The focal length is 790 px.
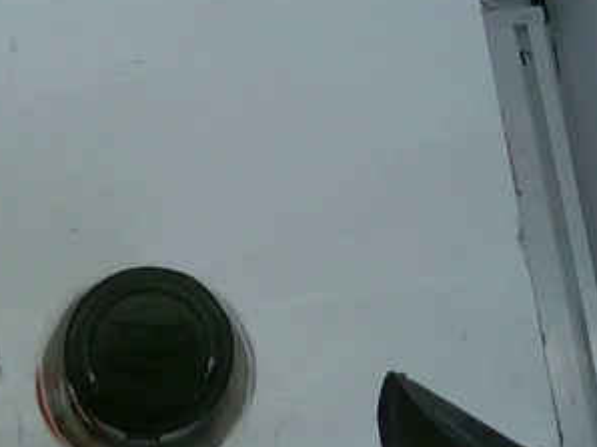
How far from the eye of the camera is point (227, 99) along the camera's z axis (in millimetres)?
419

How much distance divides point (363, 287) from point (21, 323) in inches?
6.85

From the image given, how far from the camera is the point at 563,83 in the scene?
48.8 cm

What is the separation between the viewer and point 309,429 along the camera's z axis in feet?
1.27

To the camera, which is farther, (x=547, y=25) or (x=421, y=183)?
(x=547, y=25)

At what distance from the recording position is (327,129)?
0.43m

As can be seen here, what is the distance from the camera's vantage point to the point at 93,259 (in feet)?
1.26

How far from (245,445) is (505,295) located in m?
0.16

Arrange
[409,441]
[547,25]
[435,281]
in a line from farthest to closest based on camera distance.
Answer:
[547,25] > [435,281] > [409,441]

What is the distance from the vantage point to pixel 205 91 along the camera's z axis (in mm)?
418

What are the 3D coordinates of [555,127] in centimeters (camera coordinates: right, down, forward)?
(14.4, -5.3, 47.4)

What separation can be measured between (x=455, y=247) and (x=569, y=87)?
13.3 cm

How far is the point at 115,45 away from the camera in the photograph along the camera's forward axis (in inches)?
16.32

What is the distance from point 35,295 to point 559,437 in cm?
27.7

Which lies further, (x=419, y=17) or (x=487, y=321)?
(x=419, y=17)

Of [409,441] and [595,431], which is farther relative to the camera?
[595,431]

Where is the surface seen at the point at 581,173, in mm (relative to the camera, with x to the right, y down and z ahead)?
(160, -27, 477)

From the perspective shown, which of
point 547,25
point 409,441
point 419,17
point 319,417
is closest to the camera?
point 409,441

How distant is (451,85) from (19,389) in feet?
0.91

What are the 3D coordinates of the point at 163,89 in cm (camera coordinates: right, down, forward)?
(-7.1, -7.0, 41.4)

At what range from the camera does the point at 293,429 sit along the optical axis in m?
0.39

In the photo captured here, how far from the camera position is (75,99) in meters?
0.40

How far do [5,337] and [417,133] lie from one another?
0.24m
